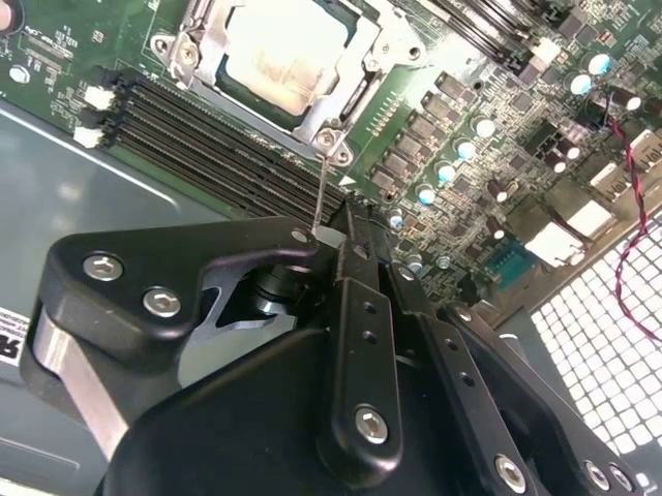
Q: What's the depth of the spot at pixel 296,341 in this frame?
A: Roughly 8.2 cm.
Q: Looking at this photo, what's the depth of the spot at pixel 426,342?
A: Roughly 9.1 cm.
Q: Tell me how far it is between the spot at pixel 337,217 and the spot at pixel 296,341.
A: Roughly 7.8 cm.
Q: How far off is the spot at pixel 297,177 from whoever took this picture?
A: Roughly 20.5 cm.
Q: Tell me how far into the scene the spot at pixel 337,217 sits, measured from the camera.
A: Roughly 15.4 cm.
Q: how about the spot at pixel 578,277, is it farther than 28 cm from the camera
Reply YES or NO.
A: NO.
